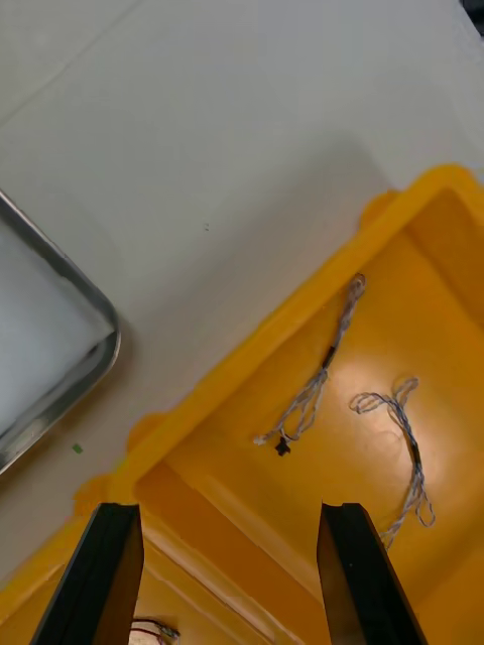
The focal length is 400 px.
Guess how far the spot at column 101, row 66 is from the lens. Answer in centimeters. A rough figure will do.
Roughly 26 centimeters.
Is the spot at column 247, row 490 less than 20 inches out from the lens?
Yes.
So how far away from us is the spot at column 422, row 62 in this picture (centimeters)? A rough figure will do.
About 30 centimeters from the camera.
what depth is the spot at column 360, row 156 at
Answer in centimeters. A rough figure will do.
30 centimeters from the camera.
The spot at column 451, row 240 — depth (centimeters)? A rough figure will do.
Estimated at 29 centimeters.
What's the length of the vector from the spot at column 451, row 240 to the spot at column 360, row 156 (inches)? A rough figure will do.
About 4 inches apart.
